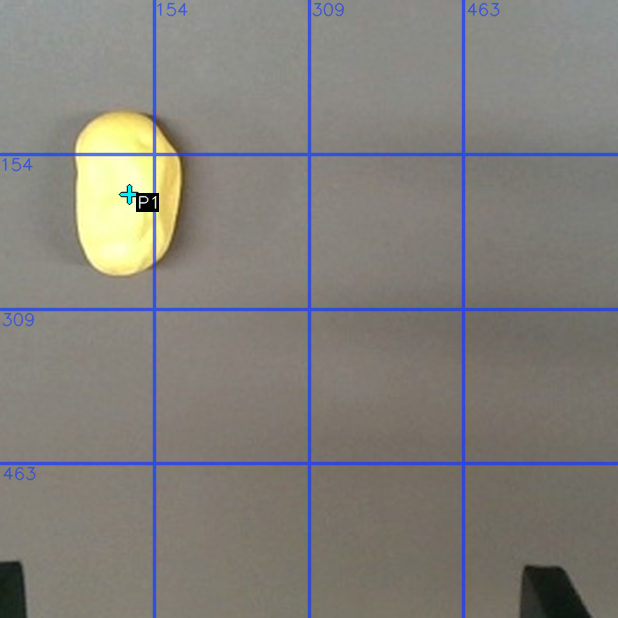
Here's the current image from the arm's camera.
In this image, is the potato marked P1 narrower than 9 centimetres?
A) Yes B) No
A) Yes
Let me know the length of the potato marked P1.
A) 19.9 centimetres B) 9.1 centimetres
B) 9.1 centimetres
